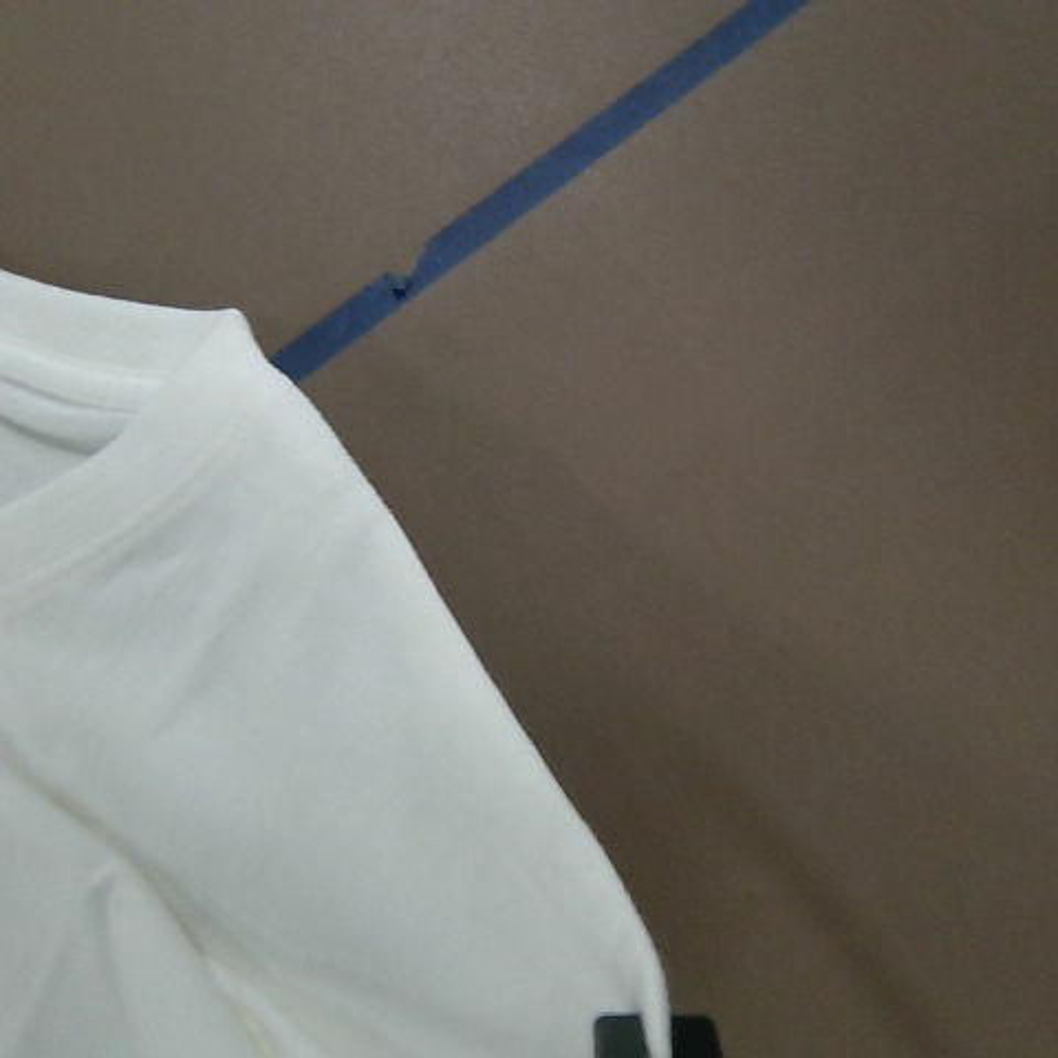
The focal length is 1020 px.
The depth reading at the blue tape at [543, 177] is 10.0 inches.
